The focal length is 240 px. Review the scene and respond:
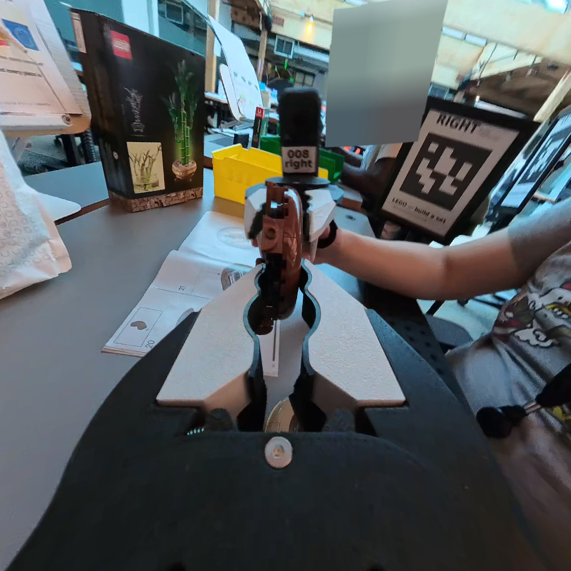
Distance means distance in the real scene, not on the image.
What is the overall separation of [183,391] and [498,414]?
356 millimetres

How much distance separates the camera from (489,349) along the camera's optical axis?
348 mm

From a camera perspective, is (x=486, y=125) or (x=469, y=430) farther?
(x=486, y=125)

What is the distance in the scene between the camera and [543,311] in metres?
0.290

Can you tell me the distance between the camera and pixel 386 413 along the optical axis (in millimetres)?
61

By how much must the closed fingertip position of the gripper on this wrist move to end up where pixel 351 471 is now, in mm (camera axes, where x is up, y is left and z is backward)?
(-51, -14, 106)

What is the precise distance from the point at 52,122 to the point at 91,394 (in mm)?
354

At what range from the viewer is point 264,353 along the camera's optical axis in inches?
10.85

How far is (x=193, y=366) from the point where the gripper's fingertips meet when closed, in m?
0.093

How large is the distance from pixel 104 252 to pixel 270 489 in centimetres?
40.5

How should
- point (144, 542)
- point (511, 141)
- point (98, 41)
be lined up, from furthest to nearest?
point (511, 141), point (98, 41), point (144, 542)

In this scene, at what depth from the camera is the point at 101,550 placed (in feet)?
0.127

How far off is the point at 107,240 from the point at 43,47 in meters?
0.259

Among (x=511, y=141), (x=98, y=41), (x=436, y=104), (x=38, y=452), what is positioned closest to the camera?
(x=38, y=452)

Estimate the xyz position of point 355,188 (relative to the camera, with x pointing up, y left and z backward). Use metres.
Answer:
(0.410, -0.298, -1.014)

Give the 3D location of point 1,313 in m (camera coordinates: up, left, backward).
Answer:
(-0.027, 0.283, -0.239)

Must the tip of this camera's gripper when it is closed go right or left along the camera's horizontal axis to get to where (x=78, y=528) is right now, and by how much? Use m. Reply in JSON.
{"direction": "left", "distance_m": 0.035}

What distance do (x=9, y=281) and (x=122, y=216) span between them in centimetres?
22.7

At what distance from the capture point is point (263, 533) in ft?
0.132

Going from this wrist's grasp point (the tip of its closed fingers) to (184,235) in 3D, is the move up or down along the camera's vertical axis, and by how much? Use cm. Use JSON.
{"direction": "up", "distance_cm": 7.7}

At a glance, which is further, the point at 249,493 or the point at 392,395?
the point at 392,395

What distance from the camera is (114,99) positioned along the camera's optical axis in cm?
35.5

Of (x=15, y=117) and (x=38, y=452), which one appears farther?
(x=15, y=117)

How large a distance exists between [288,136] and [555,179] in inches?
227.92

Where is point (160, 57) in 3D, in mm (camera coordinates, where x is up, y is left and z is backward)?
(364, 199, -382)

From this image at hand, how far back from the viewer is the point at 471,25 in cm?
436.4

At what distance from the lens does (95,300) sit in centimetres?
27.7
